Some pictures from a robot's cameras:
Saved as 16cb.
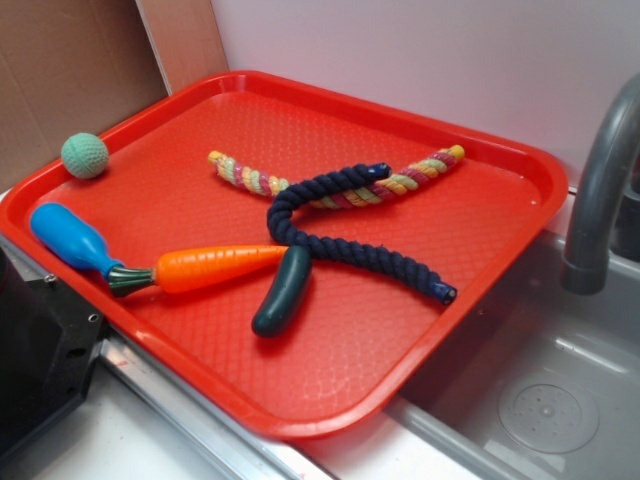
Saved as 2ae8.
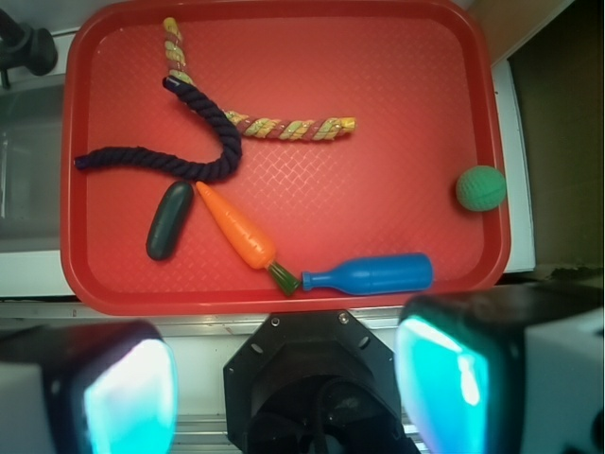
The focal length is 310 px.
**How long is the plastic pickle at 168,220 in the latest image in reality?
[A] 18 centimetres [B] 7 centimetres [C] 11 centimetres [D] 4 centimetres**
B

